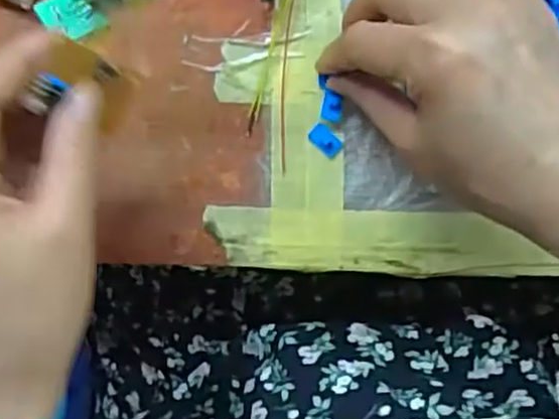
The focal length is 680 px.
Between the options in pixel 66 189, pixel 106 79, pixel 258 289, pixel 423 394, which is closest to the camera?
pixel 66 189

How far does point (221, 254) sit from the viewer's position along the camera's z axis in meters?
0.328

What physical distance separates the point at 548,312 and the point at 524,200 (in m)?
0.146

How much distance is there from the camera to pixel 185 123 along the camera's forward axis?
0.328m

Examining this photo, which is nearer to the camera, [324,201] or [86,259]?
[86,259]

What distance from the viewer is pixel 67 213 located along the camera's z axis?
0.234 meters

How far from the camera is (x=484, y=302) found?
1.258 feet

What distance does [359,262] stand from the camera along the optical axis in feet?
1.074

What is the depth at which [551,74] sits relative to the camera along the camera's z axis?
0.254 meters

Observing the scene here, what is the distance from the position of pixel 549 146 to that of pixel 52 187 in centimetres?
17.6

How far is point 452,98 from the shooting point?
0.247 m

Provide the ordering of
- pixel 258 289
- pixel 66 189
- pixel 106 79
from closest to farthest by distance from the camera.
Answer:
pixel 66 189, pixel 106 79, pixel 258 289

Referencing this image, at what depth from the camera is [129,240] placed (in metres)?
0.324

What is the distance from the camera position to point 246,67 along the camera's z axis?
1.072ft

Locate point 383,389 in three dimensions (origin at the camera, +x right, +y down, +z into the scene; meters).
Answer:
(0.044, 0.077, 0.304)

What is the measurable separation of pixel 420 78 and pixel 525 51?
0.039 meters

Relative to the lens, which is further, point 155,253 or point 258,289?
point 258,289

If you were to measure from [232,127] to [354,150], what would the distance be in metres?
0.060

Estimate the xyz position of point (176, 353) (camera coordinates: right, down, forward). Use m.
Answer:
(-0.058, 0.080, 0.386)

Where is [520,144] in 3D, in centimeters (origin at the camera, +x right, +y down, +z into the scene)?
(8.5, -2.3, 24.7)

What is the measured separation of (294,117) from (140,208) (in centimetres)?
8.6

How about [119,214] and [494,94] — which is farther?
[119,214]

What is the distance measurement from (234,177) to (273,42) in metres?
0.068
